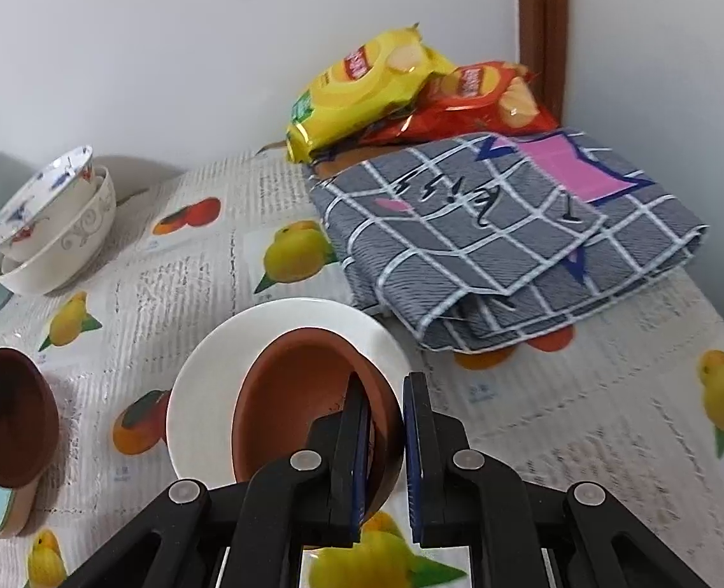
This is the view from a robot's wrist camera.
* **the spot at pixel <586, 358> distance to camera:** 21.1 cm
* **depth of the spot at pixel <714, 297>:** 30.6 cm
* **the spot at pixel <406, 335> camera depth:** 24.8 cm
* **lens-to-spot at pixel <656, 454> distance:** 15.9 cm
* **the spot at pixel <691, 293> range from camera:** 21.8 cm
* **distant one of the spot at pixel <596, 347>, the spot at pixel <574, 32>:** the spot at pixel <574, 32>
